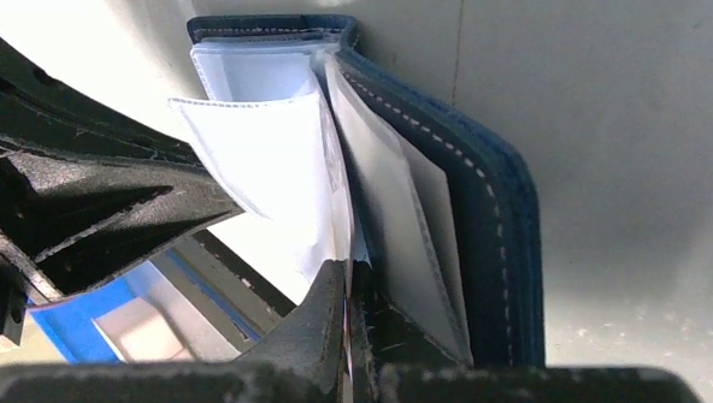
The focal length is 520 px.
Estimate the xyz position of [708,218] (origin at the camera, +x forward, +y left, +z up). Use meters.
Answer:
(0.084, -0.057, -0.003)

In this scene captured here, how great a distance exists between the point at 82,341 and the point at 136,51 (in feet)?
1.802

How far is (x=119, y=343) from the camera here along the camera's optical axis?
56.2 centimetres

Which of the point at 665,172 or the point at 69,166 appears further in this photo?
the point at 69,166

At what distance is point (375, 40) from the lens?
0.383 ft

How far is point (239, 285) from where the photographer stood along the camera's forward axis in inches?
12.01

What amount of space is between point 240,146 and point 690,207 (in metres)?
0.121

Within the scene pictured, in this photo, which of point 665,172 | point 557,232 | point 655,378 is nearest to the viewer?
point 655,378

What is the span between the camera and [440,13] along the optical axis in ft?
0.330

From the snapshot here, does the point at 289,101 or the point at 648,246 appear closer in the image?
the point at 648,246

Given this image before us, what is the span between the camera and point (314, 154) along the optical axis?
5.88 inches

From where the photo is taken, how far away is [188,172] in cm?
17.4

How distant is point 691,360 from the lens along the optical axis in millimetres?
102

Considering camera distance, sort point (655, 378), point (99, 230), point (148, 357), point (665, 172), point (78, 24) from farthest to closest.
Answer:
point (148, 357)
point (78, 24)
point (99, 230)
point (665, 172)
point (655, 378)

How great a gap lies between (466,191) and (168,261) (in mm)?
344

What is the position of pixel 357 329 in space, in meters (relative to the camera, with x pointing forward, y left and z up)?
(0.097, 0.000, -0.024)

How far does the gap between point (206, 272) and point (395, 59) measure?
0.866ft

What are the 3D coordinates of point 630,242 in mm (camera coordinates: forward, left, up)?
(97, -51, -8)

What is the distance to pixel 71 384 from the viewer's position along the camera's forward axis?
33 millimetres

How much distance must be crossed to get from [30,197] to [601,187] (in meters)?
0.159

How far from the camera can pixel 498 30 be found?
0.307 feet

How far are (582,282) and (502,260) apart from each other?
0.088 feet

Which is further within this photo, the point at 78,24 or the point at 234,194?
the point at 78,24
